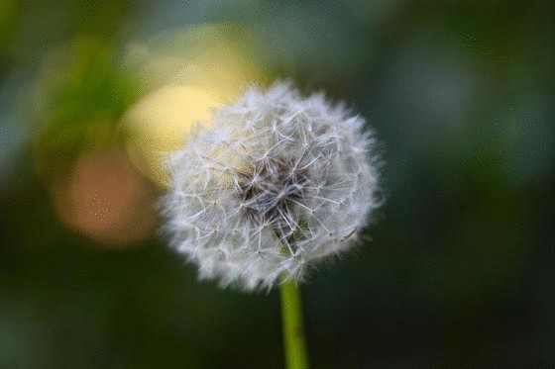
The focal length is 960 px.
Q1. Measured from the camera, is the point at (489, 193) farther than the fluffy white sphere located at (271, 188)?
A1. Yes

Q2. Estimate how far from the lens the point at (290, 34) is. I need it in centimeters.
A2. The camera is 24 cm from the point at (290, 34).

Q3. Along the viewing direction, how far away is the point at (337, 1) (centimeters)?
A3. 24 cm.

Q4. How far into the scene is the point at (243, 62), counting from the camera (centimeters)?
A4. Looks like 25 cm.

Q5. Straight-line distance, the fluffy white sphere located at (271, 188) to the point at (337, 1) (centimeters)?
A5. The distance is about 7 cm.

